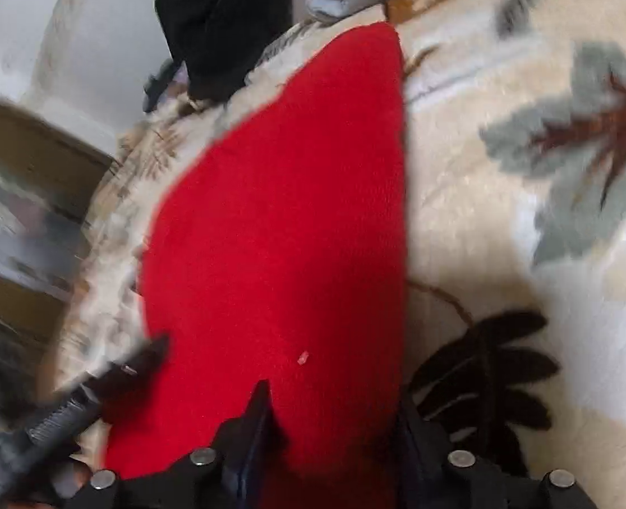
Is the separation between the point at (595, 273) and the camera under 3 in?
no
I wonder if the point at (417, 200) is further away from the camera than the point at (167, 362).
no
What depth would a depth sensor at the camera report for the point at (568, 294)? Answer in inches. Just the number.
3.8
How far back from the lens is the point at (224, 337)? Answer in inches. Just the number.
6.1
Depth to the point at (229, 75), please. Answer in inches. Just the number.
17.9
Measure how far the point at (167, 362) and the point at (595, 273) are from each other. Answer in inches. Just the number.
8.6
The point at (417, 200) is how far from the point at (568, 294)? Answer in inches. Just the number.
3.4
